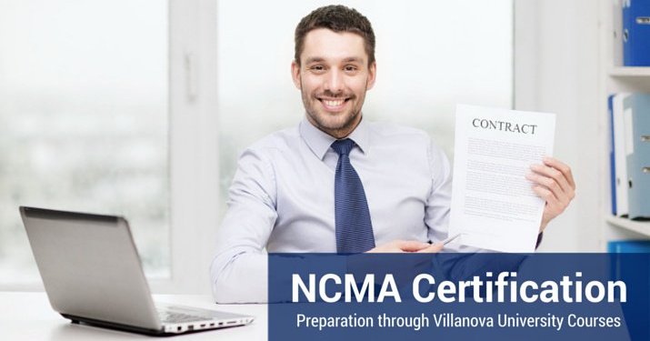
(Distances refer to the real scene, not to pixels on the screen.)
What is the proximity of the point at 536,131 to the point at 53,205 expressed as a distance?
204 centimetres

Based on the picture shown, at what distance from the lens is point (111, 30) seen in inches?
129

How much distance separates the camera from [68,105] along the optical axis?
3.30 meters

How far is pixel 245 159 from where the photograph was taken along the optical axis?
2266 millimetres

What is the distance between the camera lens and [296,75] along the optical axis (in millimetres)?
2357

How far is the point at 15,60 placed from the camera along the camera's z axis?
3299mm

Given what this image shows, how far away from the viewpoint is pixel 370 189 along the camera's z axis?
2.27 meters

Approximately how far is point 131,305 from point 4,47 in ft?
6.81

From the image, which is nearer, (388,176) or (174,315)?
(174,315)

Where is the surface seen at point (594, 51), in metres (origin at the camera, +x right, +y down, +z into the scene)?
(0.88, -0.39, 3.01)

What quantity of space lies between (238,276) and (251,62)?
60.5 inches

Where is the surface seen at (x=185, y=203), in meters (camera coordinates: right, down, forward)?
(-0.49, 0.12, 3.26)

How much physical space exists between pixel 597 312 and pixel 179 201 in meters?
1.88

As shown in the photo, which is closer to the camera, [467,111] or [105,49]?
[467,111]

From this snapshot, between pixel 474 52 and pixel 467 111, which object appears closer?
pixel 467 111

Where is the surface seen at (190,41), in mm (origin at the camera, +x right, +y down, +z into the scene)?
(-472, -453, 3242)

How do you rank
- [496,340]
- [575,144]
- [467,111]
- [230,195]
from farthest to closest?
[575,144] > [230,195] > [467,111] > [496,340]

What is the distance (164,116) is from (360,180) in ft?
4.15

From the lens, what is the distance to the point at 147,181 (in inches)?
130

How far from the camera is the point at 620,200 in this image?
2.75 m

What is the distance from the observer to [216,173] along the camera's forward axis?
326cm

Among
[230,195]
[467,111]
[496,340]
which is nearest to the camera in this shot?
[496,340]

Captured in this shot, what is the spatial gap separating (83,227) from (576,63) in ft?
6.92
